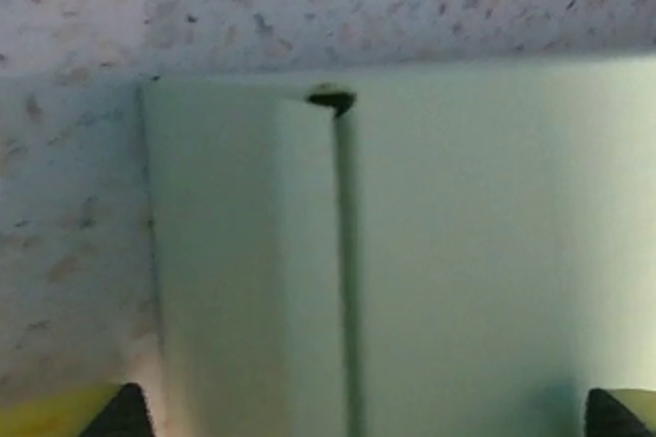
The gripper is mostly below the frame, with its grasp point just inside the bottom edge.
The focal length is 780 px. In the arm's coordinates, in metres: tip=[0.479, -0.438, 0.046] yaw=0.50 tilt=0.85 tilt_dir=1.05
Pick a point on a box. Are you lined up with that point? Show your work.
Box: at (412, 255)
Where the gripper would land if lowered vertically: (367, 425)
Error right in the picture ≈ -0.007 m, after correcting for the viewing angle (in raw pixels, the point is right of the landing spot)
Error up in the picture ≈ 0.023 m
Picture right, in the arm's axes = (cos(yaw), sin(yaw)) = (cos(0.50), sin(0.50)) = (0.878, 0.479)
Picture up, in the arm's axes = (-sin(yaw), cos(yaw)) = (-0.479, 0.878)
Move = error right × picture right + error up × picture up = -0.007 × (0.878, 0.479) + 0.023 × (-0.479, 0.878) = (-0.017, 0.017) m
New position = tip + move = (0.479, -0.438) + (-0.017, 0.017) = (0.462, -0.421) m
Distance to move = √((-0.017)² + 0.017²) = 0.024 m
Lined up (within 0.02 m)? 0.024 ≥ 0.02, so no
